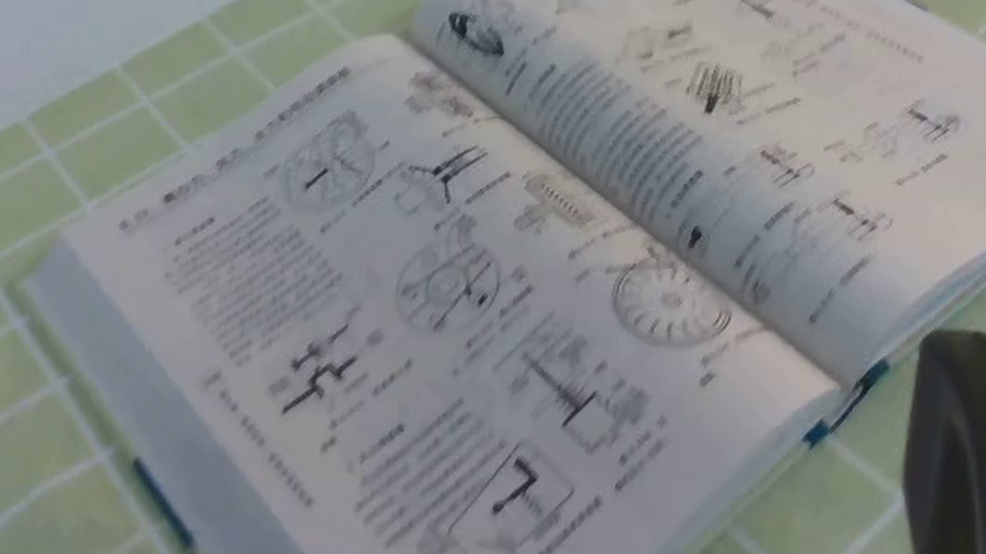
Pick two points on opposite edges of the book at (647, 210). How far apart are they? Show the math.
Real size ≈ 38.5 cm
Endpoints: (174, 525), (937, 18)
Size in pixels = √((937 − 174)² + (525 − 18)²) = 916 px
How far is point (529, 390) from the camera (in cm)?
38.3
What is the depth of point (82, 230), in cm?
46.4
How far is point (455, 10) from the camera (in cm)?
54.1
